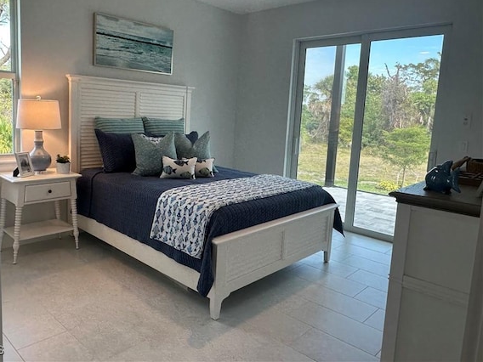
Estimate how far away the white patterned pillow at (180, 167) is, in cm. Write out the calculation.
Opposite edges: (162, 167), (195, 168)
True span: about 28.8 cm
Apparent span = sqrt((195 - 162)^2 + (168 - 167)^2) = 33 px
Focal length: about 380 px
Distance from the camera = focal length * true span / apparent span = 380 * 28.8 / 33 = 331.6 cm
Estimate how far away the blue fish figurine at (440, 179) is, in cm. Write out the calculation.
Opposite edges: (425, 177), (457, 177)
True span: about 13.5 cm
Apparent span = 457 - 425 = 32 px
Distance from the camera = focal length * true span / apparent span = 380 * 13.5 / 32 = 160.3 cm
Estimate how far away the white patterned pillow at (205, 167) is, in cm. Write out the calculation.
Opposite edges: (194, 168), (214, 168)
True span: about 17.8 cm
Apparent span = 214 - 194 = 20 px
Distance from the camera = focal length * true span / apparent span = 380 * 17.8 / 20 = 338.2 cm
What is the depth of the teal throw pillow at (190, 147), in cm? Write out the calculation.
Opposite edges: (175, 145), (210, 145)
True span: about 35.0 cm
Apparent span = 210 - 175 = 35 px
Distance from the camera = focal length * true span / apparent span = 380 * 35.0 / 35 = 380.0 cm
